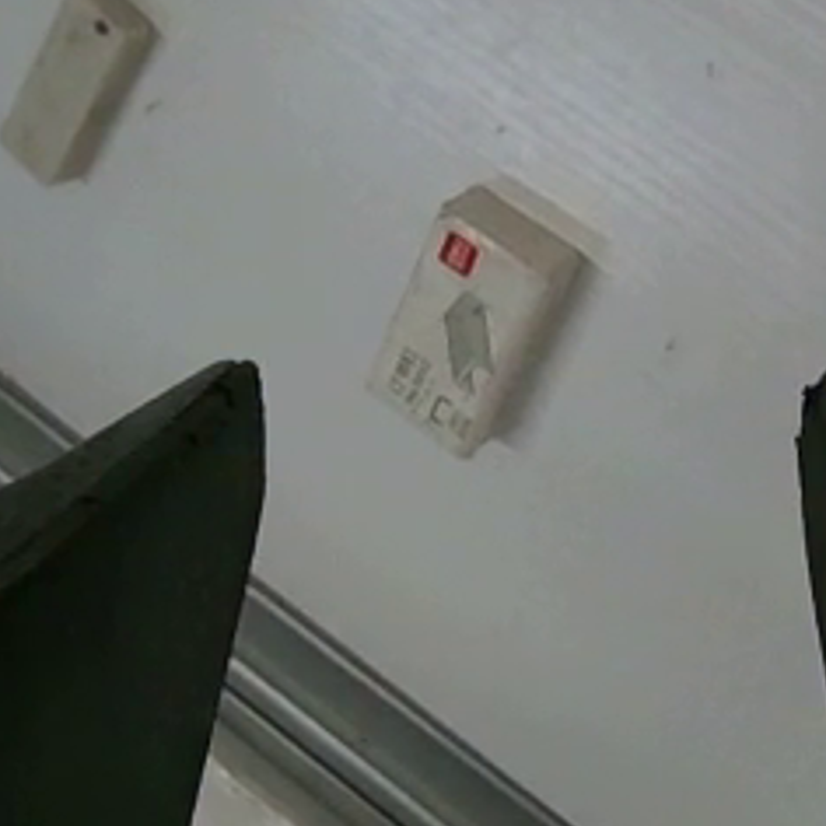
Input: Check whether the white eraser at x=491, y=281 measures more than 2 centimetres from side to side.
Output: yes
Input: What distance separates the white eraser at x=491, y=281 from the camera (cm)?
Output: approx. 29.7 centimetres
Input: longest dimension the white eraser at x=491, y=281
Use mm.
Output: approx. 56 millimetres
